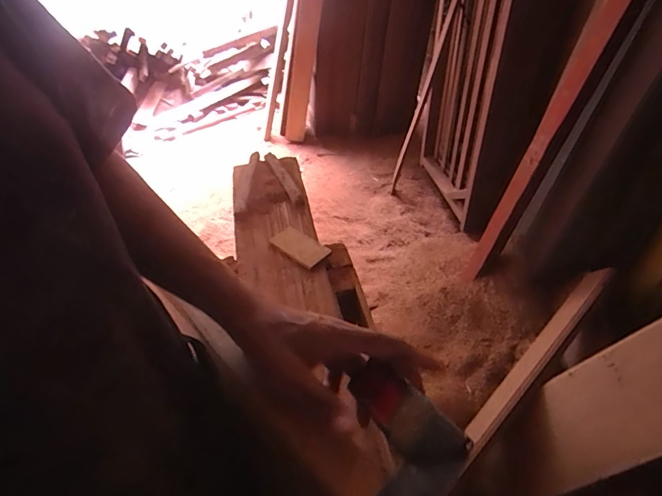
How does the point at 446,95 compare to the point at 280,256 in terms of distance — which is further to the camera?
the point at 446,95

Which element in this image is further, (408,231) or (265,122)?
(265,122)

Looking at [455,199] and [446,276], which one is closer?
[446,276]

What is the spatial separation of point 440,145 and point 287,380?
2111mm

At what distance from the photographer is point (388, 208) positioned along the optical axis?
2.012 m

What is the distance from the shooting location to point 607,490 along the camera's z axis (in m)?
0.884

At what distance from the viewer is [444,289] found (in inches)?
55.34

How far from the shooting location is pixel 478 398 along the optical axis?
1151mm

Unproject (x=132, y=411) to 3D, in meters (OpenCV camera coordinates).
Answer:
(-0.164, 0.135, 0.345)

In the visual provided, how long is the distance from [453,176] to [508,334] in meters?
1.000

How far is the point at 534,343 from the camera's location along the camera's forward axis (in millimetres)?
1159

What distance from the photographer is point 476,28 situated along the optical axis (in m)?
1.639

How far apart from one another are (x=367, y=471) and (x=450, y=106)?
205.7cm

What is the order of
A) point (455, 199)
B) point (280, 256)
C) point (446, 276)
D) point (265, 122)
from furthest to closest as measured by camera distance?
point (265, 122)
point (455, 199)
point (446, 276)
point (280, 256)

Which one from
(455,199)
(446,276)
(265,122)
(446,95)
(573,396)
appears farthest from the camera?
(265,122)

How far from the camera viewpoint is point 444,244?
1.644 m

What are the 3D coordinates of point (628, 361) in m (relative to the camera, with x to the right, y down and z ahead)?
(0.563, 0.216, 0.865)

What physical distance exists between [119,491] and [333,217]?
174.3 cm

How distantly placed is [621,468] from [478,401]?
33.7cm

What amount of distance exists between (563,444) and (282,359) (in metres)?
0.860

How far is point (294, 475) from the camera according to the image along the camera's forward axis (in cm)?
32.8

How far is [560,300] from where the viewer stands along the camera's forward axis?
1.173 meters

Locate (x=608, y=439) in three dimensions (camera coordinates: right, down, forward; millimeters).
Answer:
(532, 368, 873)
